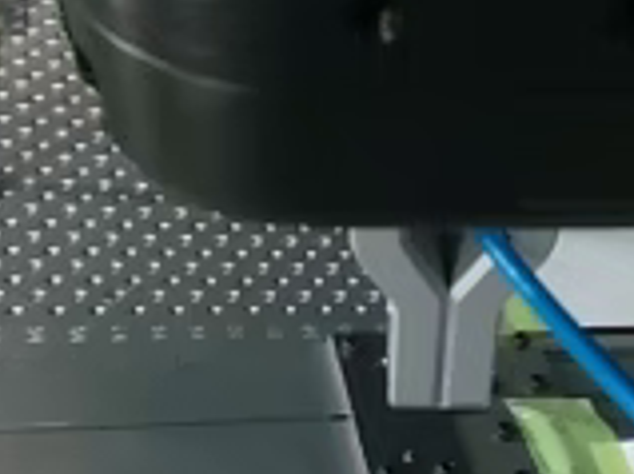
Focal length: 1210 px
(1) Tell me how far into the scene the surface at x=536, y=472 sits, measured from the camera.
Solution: 60.1 cm.
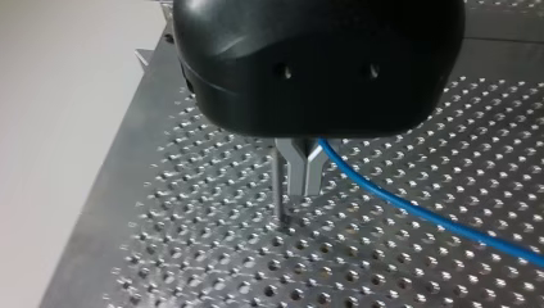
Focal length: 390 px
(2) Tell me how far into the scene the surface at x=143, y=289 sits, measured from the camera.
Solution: 30.0 cm.
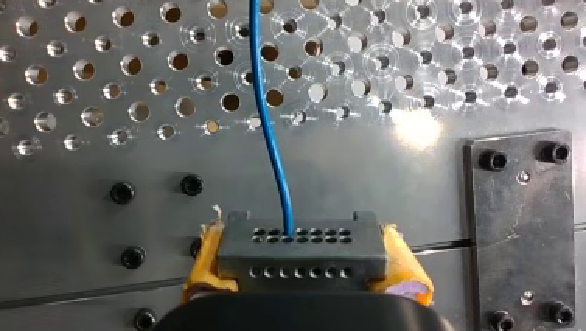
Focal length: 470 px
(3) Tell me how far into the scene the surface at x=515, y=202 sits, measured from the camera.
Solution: 22.3 cm.
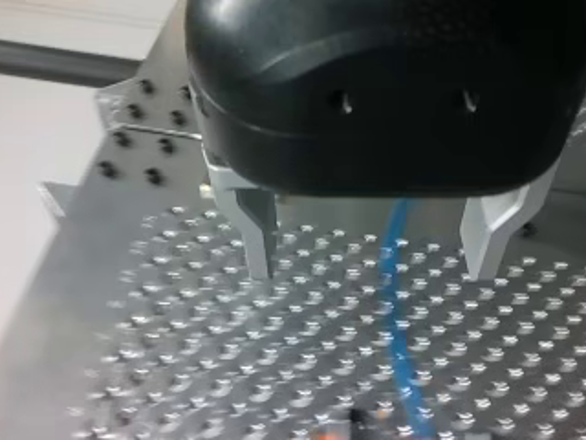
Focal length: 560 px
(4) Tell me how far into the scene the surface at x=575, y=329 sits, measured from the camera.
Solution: 30.6 cm.
